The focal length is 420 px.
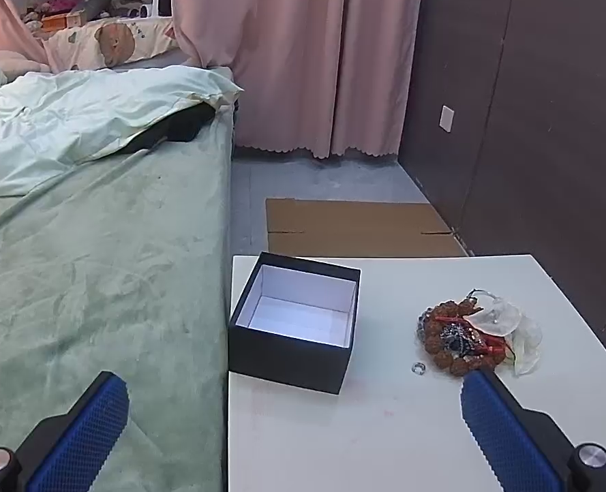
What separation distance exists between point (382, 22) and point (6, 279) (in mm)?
1729

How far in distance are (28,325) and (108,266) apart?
0.135m

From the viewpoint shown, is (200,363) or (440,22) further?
(440,22)

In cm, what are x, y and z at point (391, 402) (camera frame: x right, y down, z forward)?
(8.3, 14.5, 36.5)

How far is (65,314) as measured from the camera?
40.9 cm

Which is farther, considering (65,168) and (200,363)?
(65,168)

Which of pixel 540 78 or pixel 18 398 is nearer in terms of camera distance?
pixel 18 398

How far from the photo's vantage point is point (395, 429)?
13.33 inches

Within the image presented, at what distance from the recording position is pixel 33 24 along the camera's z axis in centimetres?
152.6

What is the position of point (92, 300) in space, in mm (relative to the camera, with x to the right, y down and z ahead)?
(-241, 62, 435)

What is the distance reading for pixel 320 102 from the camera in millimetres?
1781

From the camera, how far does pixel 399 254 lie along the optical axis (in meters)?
1.397

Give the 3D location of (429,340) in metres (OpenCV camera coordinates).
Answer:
(0.130, 0.097, 0.411)

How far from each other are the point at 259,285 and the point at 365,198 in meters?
1.338

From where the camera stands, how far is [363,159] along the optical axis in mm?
2101

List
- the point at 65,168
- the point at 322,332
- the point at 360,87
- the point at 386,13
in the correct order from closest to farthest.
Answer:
the point at 322,332 → the point at 65,168 → the point at 386,13 → the point at 360,87

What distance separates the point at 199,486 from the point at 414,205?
157.9cm

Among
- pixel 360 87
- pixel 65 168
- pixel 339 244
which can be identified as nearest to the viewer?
pixel 65 168

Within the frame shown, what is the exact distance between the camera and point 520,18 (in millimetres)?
1021

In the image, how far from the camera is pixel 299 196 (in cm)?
169.6

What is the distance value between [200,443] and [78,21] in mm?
2012

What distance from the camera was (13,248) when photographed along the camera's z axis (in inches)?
19.60

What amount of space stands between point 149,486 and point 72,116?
0.852m
